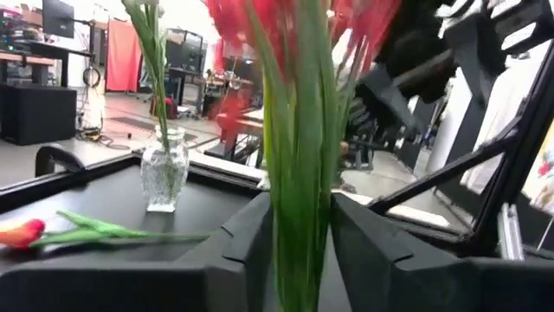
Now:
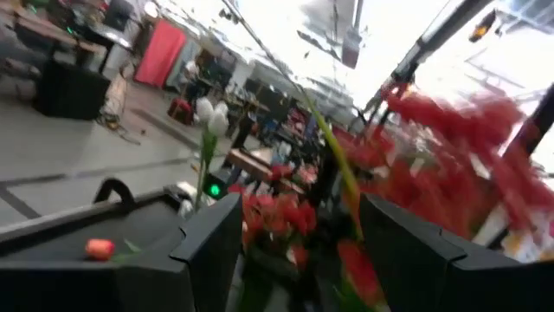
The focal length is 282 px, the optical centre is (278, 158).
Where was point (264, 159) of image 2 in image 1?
[258, 119]
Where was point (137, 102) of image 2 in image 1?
[115, 110]
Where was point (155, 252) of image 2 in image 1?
on the gripper
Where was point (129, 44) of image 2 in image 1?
[83, 48]
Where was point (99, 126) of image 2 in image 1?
[80, 142]
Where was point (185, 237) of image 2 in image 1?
on the gripper
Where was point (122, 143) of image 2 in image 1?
[110, 152]
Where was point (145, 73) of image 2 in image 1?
[115, 79]
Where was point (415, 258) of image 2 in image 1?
on the gripper
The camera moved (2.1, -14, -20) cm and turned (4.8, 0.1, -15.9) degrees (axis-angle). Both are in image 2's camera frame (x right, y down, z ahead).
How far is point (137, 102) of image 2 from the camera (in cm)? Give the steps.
Match in image 1: (115, 110)
Lens distortion: small
Without the rotation = (115, 110) rotated by (-4.8, -0.1, 15.9) degrees = (133, 92)
Shift in y = 92 − 102 = -10 px
Pixels from centre = 92 − 158 = -66 px
Depth = (focal length × move down − pixels from centre × move ahead) ÷ shift = (282 × (-14) − (-66) × (-20)) ÷ (-10) = (-3948 − 1320) ÷ (-10) = -5268 ÷ (-10) = 526.8 cm
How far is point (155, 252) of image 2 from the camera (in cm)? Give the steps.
Match in image 1: it moves with the camera, so can't triangulate
Depth ≈ 6.2 cm
